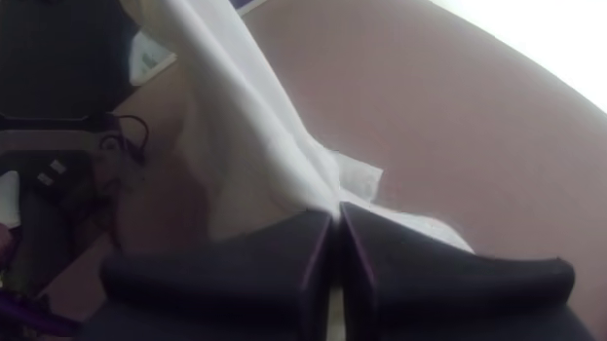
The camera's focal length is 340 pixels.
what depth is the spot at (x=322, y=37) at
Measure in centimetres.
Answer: 61.3 cm
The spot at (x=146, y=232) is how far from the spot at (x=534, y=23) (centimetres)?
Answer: 82.1 cm
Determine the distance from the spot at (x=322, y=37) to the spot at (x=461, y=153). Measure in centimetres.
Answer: 36.1 cm
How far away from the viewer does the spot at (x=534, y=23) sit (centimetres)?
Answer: 49.3 cm
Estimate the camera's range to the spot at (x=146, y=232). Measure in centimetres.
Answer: 53.0 cm
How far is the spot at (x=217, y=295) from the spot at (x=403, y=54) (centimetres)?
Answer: 55.3 cm
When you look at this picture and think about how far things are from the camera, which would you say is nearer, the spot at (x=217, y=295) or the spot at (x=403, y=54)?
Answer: the spot at (x=217, y=295)
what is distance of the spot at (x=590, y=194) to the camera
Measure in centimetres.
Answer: 30.4 cm
